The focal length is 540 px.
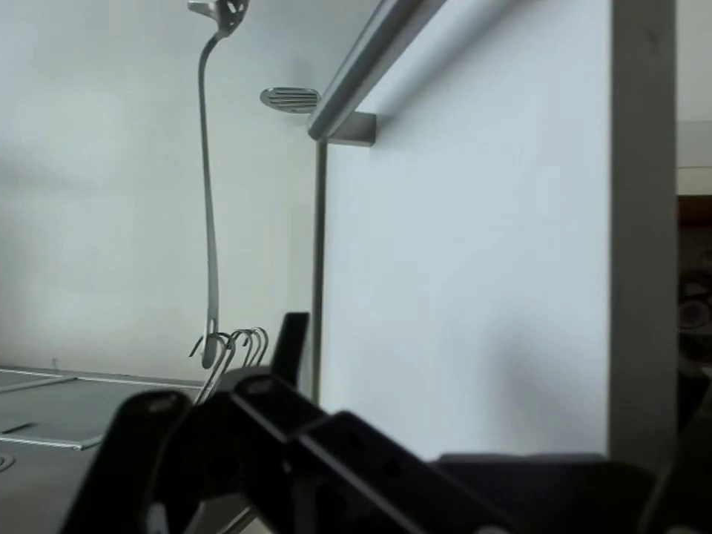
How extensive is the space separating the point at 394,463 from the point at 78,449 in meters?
0.450

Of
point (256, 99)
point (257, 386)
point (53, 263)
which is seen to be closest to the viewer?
point (257, 386)

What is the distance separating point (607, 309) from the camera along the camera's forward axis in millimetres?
111

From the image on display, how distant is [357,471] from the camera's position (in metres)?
0.082

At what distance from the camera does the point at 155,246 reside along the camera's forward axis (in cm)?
78.3

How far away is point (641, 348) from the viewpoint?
111 millimetres

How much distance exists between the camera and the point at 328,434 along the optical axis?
0.091m

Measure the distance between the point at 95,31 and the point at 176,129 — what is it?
205mm

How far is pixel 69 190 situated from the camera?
2.668ft

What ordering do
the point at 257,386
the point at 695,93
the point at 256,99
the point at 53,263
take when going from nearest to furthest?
the point at 257,386
the point at 695,93
the point at 256,99
the point at 53,263

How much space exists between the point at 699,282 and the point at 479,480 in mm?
479

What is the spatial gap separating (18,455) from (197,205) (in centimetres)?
41.8

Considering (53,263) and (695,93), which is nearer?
(695,93)

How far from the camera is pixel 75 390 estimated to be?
0.679 metres

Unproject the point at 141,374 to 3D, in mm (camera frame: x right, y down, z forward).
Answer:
(-311, 156, 783)

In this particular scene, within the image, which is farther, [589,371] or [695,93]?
[695,93]

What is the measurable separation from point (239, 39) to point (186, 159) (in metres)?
0.185

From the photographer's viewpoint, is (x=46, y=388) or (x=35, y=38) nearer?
(x=46, y=388)

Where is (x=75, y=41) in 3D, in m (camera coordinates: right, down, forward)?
(-0.423, -0.340, 0.817)

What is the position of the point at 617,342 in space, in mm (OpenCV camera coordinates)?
(53, 15, 110)

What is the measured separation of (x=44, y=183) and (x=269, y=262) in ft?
1.248

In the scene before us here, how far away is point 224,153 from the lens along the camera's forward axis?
2.513ft

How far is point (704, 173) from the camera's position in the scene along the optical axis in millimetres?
367
